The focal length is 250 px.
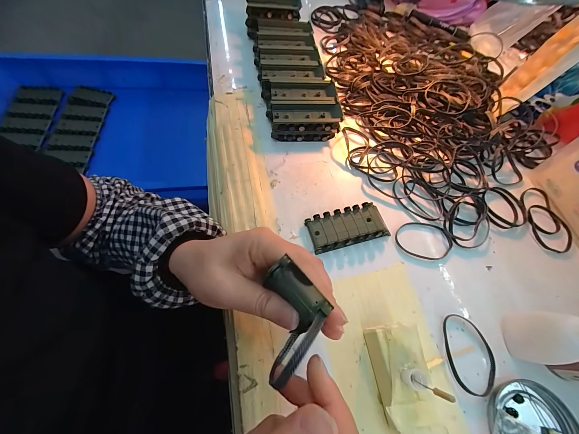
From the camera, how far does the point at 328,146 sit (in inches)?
14.20

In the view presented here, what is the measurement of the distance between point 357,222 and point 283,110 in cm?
18.9

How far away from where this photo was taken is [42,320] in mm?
244

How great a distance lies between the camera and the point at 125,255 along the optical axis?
0.869 ft

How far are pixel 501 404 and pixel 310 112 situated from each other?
0.379 metres

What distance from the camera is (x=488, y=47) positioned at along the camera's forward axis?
19.38 inches

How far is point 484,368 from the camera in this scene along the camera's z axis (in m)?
0.240

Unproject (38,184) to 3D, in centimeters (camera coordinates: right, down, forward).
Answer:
(-22.7, -3.0, 22.3)

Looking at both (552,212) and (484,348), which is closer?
(484,348)

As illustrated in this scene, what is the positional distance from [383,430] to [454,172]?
0.322 metres

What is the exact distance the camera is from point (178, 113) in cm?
66.6

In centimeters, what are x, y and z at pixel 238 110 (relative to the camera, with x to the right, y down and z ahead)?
(-7.8, -16.2, 37.5)

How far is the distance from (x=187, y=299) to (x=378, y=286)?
200 mm

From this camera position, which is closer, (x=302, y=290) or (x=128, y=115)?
(x=302, y=290)

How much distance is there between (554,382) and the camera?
0.240 m

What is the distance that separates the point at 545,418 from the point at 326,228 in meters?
0.263

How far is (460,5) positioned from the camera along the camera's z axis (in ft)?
1.678

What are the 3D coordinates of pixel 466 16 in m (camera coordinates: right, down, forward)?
(0.392, -0.445, 0.545)

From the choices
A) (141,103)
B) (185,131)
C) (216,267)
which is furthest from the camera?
(185,131)

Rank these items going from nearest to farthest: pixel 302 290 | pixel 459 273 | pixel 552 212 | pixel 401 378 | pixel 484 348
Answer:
pixel 302 290 < pixel 401 378 < pixel 484 348 < pixel 459 273 < pixel 552 212

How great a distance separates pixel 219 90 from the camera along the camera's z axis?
395 mm

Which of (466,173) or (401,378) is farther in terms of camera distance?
(466,173)

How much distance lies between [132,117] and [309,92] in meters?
0.531
